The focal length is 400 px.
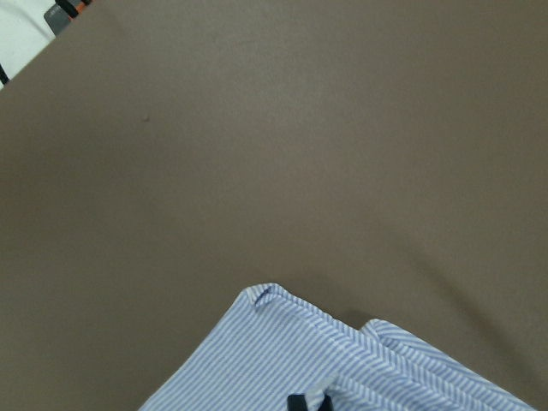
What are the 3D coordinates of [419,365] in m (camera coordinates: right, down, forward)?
(0.063, 0.071, 0.174)

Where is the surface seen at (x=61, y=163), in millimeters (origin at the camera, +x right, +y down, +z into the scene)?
(-122, -23, 226)

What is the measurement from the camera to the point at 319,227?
204mm

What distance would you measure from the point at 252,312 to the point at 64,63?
0.597 feet

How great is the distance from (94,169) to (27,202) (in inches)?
1.73

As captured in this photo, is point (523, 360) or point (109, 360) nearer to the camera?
point (523, 360)

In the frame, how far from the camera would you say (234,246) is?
208mm

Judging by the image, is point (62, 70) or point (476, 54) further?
point (62, 70)

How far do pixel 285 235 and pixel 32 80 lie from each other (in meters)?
0.178

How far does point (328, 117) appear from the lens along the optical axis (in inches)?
8.28

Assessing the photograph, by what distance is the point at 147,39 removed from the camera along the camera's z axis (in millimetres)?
230

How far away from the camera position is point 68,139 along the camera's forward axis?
0.228 metres

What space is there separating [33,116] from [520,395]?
295mm

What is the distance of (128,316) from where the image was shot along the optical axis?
0.210 m

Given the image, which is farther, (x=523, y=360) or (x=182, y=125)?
(x=182, y=125)

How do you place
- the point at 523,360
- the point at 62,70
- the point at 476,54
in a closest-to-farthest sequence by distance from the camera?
1. the point at 523,360
2. the point at 476,54
3. the point at 62,70

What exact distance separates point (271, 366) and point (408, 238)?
91 mm

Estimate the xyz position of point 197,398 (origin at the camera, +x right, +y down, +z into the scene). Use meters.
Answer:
(-0.038, 0.094, 0.191)

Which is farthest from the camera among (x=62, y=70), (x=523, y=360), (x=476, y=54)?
(x=62, y=70)

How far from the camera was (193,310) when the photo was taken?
8.12 inches

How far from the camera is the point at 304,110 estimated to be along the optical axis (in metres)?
0.212

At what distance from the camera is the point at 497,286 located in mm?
189

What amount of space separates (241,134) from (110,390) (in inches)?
5.98
